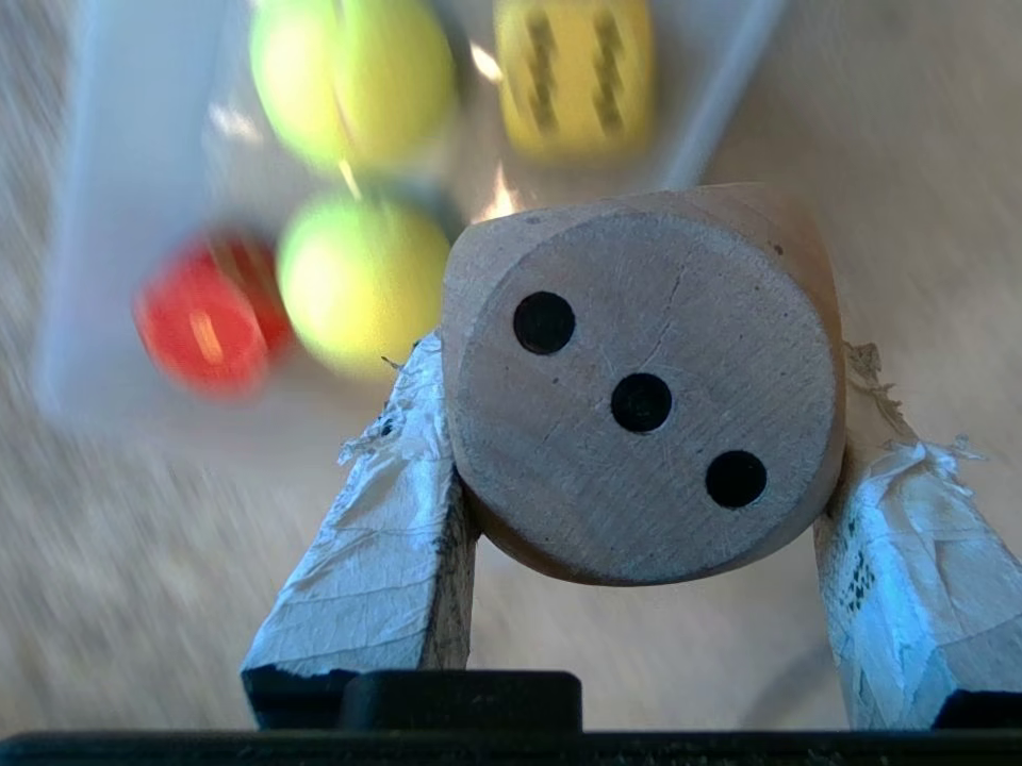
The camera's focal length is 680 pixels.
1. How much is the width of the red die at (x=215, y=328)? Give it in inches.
2.1 inches
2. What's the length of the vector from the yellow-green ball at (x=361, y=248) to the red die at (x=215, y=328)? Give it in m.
0.071 metres
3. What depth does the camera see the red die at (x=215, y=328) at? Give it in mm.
269 millimetres
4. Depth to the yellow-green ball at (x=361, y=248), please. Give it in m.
0.252 metres
